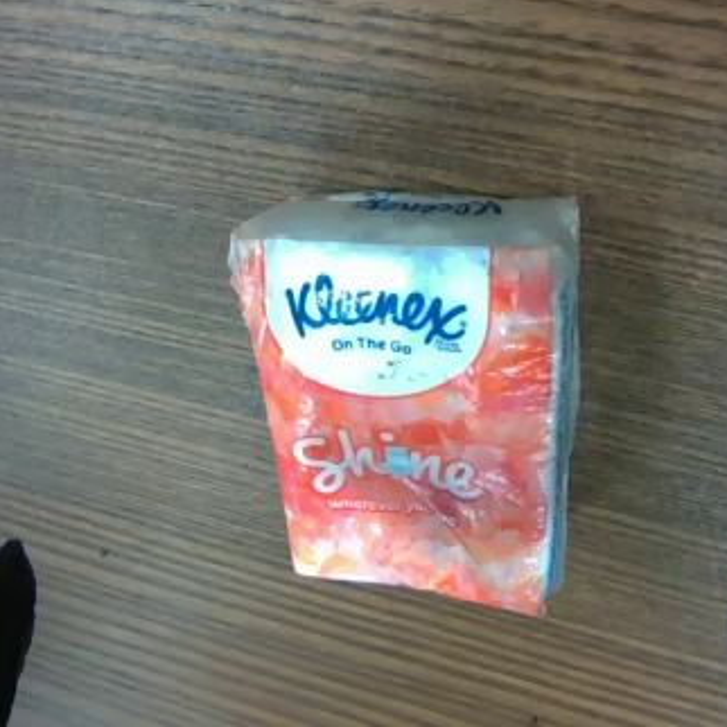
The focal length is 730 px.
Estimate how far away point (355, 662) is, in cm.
20.0
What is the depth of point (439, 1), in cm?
11.6
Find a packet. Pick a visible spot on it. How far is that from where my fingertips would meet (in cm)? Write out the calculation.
Where the fingertips would meet: pixel (383, 587), depth ~ 9.5 cm
Packet: pixel (405, 287), depth ~ 10.6 cm
Forward = object depth - fingertip depth = 10.6 - 9.5 = 1.1 cm
Right of the fingertips ~ 0.3 cm
Down from the fingertips ~ -3.9 cm
Total distance = sqrt(forward**2 + right**2 + down**2) = sqrt(1.1**2 + 0.3**2 + (-3.9)**2) = 4.1 cm
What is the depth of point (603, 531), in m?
0.156
